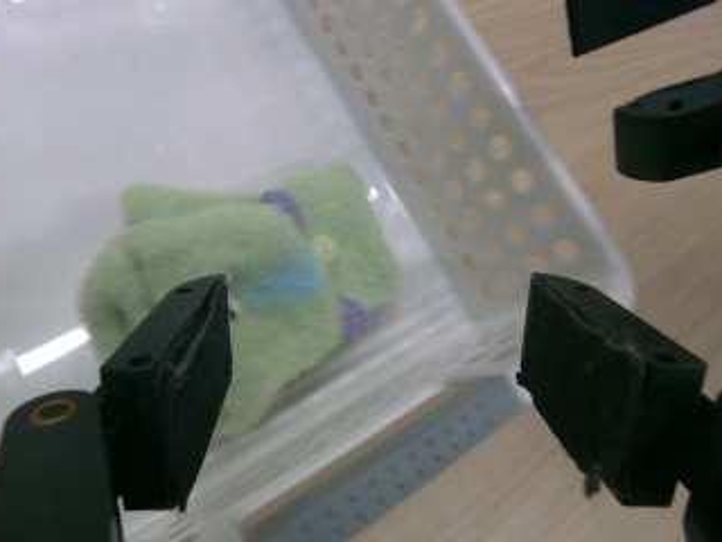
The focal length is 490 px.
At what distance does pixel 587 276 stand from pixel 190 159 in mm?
168

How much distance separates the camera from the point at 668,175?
0.123 metres

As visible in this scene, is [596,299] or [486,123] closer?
[596,299]

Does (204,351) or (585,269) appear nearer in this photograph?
(204,351)

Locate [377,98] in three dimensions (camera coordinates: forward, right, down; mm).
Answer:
(229, 8, -81)

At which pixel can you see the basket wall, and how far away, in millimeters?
(450, 136), 202 millimeters

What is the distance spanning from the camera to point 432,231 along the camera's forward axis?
23.2cm

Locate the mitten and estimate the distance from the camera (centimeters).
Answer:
[247,272], 15.3 centimeters

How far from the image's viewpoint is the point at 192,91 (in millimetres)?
225

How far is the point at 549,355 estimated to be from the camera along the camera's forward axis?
0.090 metres

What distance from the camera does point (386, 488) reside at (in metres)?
0.116

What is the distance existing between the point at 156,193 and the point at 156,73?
0.303 feet

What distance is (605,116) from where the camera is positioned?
32.6cm

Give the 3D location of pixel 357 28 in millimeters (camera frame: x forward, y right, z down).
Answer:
(223, -2, -111)

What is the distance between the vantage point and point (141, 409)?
65mm

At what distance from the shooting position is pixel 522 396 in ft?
0.448

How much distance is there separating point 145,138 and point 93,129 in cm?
2.1

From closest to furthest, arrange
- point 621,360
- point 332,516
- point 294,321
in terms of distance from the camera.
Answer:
point 621,360
point 332,516
point 294,321

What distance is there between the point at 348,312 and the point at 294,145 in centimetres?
10.1
